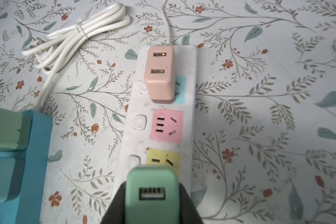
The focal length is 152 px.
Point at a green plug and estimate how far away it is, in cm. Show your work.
Pixel: (152, 202)
Opposite edges: (124, 204), (180, 204)
Size in the image = 180 - 124 = 56 px
Actual size ~ 2.6 cm
Distance from the camera = focal length * actual size / size in the image = 152 * 2.6 / 56 = 7.1 cm
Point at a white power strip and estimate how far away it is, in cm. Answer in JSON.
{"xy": [131, 141], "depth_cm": 16.7}
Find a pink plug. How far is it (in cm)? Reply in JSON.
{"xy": [158, 74], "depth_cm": 13.6}
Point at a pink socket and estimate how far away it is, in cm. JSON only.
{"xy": [167, 124], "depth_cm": 16.6}
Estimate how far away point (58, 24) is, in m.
0.305
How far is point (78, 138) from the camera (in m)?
0.213
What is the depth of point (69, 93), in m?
0.242
